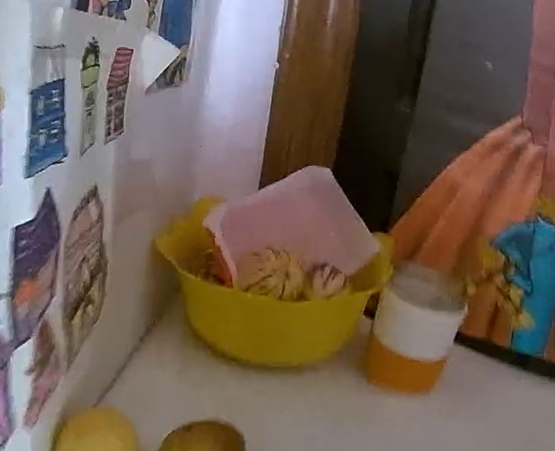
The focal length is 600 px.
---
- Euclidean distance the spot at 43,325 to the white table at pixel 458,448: 36.3 centimetres
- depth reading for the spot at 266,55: 60.8 centimetres
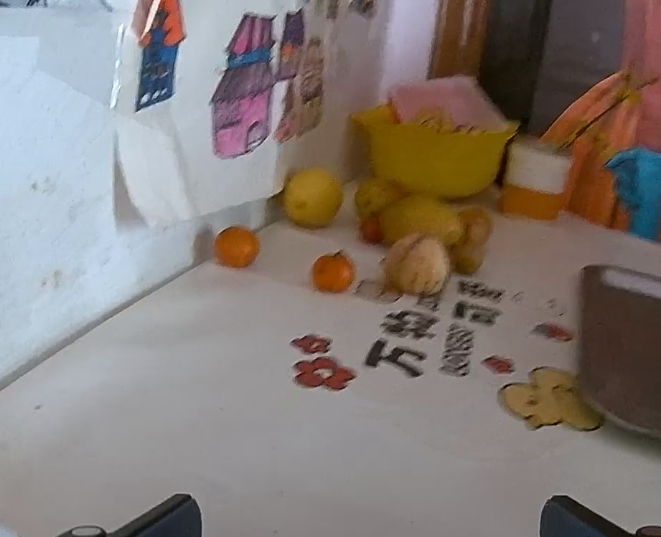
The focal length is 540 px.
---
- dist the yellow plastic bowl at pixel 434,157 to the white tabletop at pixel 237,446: 48.6 centimetres
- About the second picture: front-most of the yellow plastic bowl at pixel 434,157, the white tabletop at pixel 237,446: the white tabletop
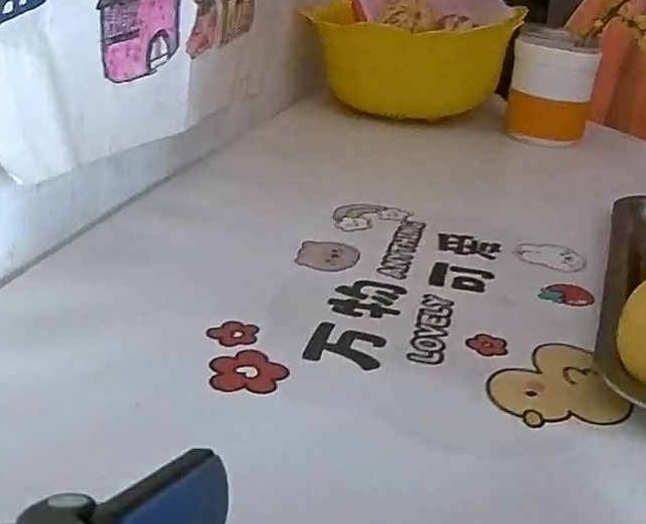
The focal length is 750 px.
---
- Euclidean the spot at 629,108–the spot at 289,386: 85.3 centimetres
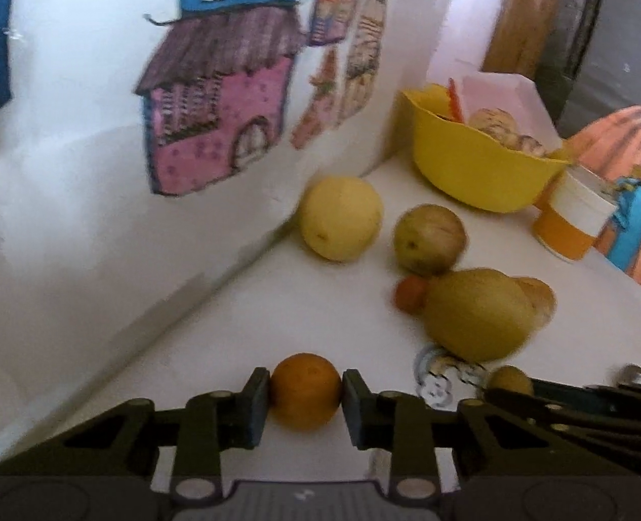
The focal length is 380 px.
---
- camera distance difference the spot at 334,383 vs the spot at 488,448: 7.6 centimetres
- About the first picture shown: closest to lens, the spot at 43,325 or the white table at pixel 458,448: the spot at 43,325
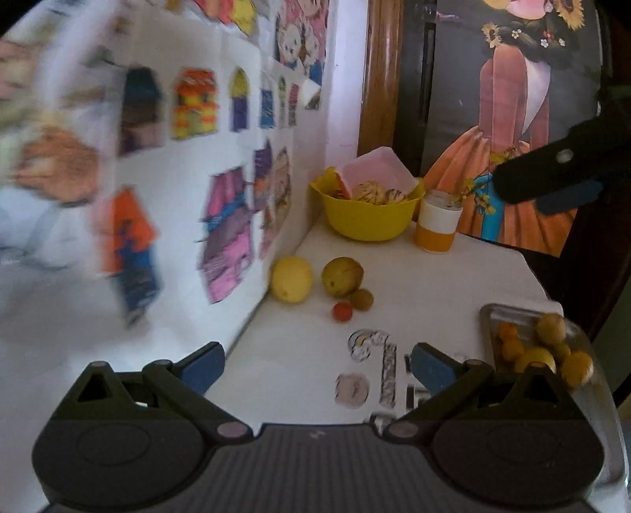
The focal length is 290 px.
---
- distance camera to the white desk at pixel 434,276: 45.6 centimetres
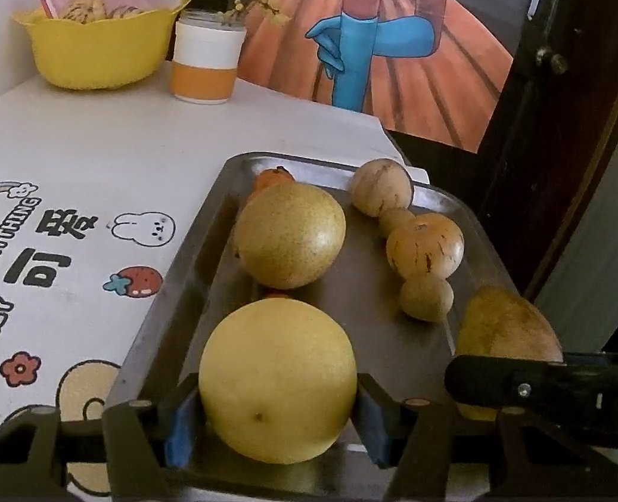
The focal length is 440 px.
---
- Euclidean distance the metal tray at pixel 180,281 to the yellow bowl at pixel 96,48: 33.6 centimetres
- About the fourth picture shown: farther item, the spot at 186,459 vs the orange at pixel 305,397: the orange at pixel 305,397
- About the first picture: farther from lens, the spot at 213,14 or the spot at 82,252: the spot at 213,14
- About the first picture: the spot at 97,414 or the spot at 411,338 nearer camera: the spot at 97,414
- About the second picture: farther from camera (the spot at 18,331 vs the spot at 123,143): the spot at 123,143
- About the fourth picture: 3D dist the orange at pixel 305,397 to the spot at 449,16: 53.1 centimetres
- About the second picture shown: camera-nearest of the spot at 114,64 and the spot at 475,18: the spot at 114,64
